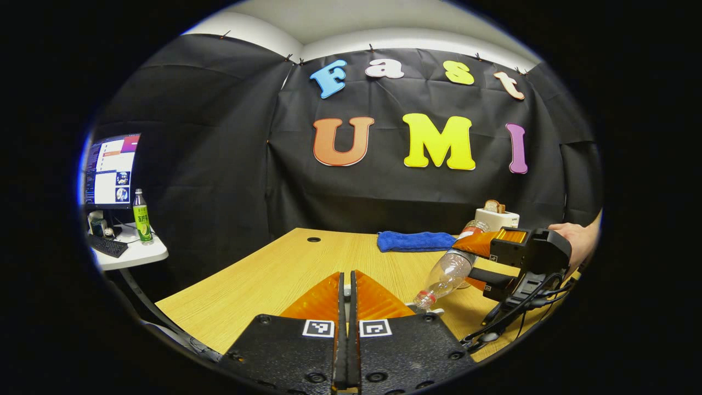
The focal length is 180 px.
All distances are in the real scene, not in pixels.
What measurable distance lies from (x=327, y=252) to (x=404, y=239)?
0.946 ft

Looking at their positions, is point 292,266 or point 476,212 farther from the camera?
point 476,212

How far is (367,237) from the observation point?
71.1 cm

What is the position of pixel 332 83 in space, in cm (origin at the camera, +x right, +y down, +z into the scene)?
(-10.7, -79.1, 82.3)

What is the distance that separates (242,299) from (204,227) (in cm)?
55.9

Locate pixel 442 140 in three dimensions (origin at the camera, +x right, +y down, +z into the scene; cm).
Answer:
(41.8, -30.1, 66.4)

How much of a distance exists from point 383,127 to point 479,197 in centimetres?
58.2

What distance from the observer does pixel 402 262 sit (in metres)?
0.463

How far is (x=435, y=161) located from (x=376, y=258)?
20.63 inches

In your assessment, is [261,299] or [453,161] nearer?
[261,299]

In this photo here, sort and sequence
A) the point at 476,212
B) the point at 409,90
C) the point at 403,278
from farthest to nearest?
1. the point at 409,90
2. the point at 476,212
3. the point at 403,278

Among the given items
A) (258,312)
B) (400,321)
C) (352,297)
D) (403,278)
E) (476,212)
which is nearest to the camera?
(400,321)

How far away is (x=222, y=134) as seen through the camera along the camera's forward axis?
23.77 inches

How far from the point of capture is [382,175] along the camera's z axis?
29.23 inches

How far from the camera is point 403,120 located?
71.1 cm

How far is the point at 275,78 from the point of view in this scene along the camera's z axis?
80.6 cm

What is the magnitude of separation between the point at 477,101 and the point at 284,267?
1168 millimetres

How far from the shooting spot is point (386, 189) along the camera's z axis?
0.735 meters

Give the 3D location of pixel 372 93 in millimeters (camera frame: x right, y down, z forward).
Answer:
(119, -642, 762)

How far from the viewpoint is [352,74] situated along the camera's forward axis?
78.6 centimetres

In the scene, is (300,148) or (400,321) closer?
(400,321)

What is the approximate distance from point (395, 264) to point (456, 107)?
85.5 cm

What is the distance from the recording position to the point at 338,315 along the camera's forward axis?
0.079 m
